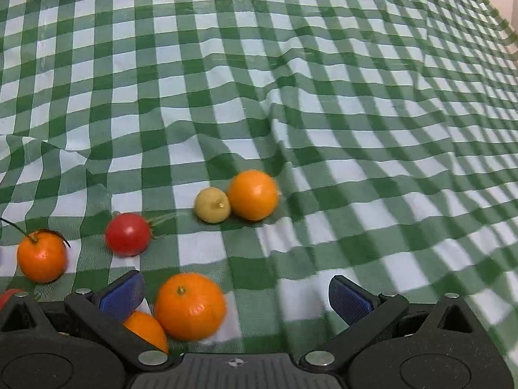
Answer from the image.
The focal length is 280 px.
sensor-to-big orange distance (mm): 132
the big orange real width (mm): 38
